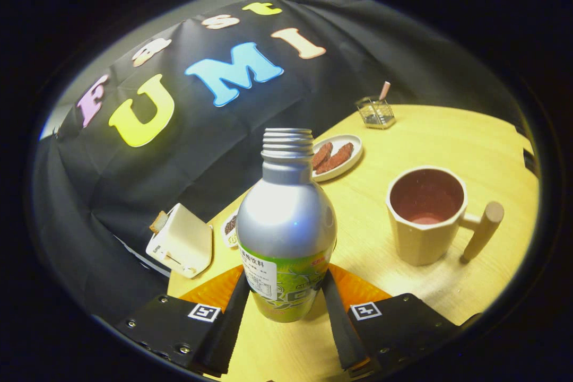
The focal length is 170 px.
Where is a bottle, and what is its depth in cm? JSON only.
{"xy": [285, 228], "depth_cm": 8.2}
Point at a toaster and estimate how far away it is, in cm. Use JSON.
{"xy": [183, 241], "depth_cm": 33.7}
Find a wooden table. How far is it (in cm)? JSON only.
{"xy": [419, 286], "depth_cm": 13.6}
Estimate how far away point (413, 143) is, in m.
0.314
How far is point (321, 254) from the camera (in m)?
0.092
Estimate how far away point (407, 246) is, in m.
0.137
